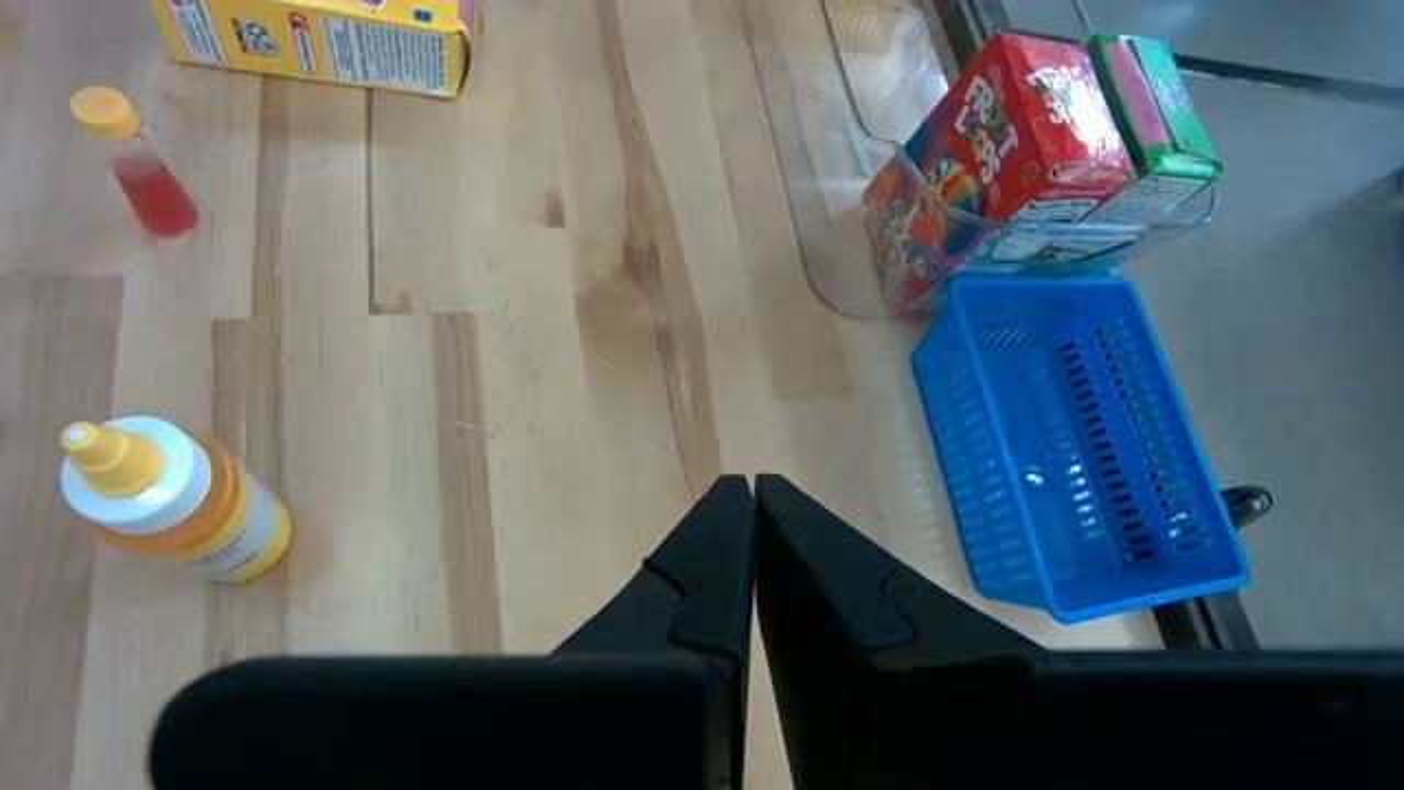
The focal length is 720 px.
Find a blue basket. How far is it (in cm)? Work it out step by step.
Location: (1100, 538)
Edge pixels: (944, 475), (1182, 408)
Apparent span = √((1182 − 944)² + (475 − 408)²) = 247 px
Real span ≈ 11.6 cm
Distance = focal length × real span ÷ apparent span = 720 × 11.6 ÷ 247 = 33.8 cm
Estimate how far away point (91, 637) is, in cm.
23.5
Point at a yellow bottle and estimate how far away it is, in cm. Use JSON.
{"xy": [159, 483], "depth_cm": 17.4}
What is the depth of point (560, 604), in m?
0.281
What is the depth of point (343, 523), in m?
0.269
